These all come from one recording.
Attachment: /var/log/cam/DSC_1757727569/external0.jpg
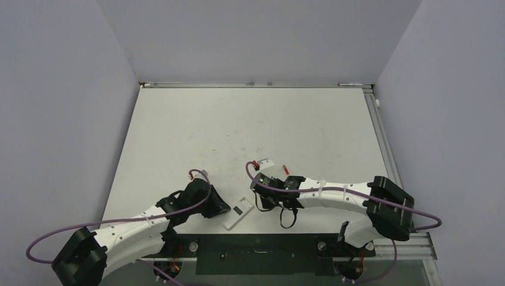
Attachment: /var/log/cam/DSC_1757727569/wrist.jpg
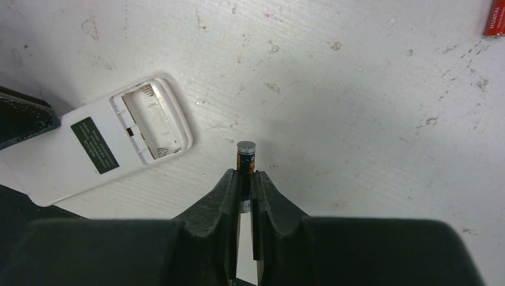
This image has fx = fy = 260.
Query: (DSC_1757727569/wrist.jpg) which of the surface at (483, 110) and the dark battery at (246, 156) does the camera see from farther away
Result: It would be the surface at (483, 110).
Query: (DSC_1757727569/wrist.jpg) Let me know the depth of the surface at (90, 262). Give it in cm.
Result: Around 3.0cm.
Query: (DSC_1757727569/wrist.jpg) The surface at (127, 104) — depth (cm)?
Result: Its depth is about 16.4cm.
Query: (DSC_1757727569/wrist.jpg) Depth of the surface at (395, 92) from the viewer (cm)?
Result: The camera is 16.0cm from the surface at (395, 92).
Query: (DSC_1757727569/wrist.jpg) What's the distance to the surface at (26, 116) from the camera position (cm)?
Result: Close to 14.9cm.
